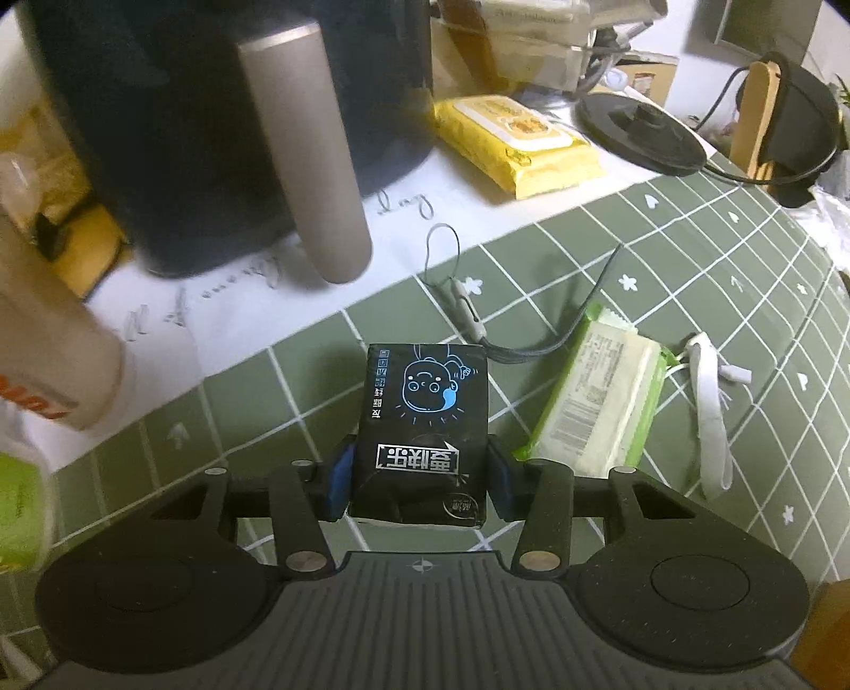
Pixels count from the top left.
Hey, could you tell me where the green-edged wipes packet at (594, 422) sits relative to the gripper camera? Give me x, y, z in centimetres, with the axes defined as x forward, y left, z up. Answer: (16.6, -7.9, -3.2)
